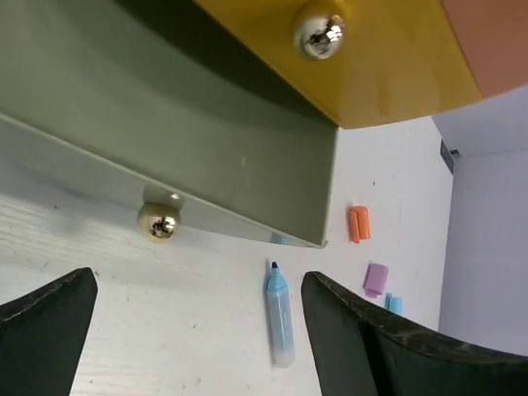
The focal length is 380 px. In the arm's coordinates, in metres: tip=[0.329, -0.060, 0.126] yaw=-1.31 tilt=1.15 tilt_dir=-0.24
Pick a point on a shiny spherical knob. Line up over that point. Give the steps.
Shiny spherical knob: at (161, 221)
Going straight down, the gripper lands at: (69, 269)
Error right in the image ≈ 0.016 m
Error up in the image ≈ 0.026 m
Image right, in the arm's axes = (cos(yaw), sin(yaw)) = (cos(-1.31), sin(-1.31)) = (0.258, -0.966)
Image up, in the arm's axes = (-sin(yaw), cos(yaw)) = (0.966, 0.258)
Move = error right × image right + error up × image up = 0.016 × (0.258, -0.966) + 0.026 × (0.966, 0.258) = (0.029, -0.009) m
Goal = tip + move = (0.329, -0.060) + (0.029, -0.009) = (0.358, -0.069) m
Distance to move = √(0.029² + (-0.009)²) = 0.030 m
Lined up before the move (within 0.02 m)? 0.030 ≥ 0.02, so no
